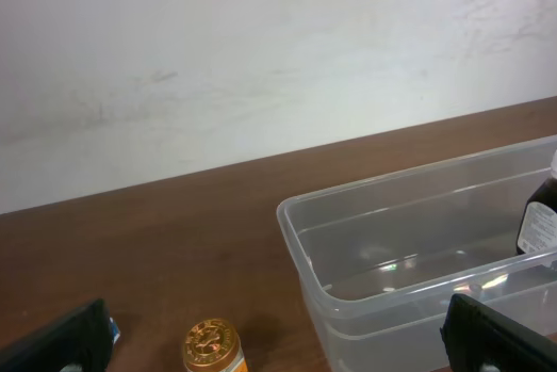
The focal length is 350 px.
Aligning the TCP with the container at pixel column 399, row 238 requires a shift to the right.
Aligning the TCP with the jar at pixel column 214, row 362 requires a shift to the left.
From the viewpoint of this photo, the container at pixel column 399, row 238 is 34.0 cm away.
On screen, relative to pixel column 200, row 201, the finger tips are lower.
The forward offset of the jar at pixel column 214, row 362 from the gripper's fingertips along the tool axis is 8.3 cm.
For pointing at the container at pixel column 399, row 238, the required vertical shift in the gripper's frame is down.
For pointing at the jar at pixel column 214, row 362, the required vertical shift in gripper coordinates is down.
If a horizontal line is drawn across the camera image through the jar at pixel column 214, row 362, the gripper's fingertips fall above it.
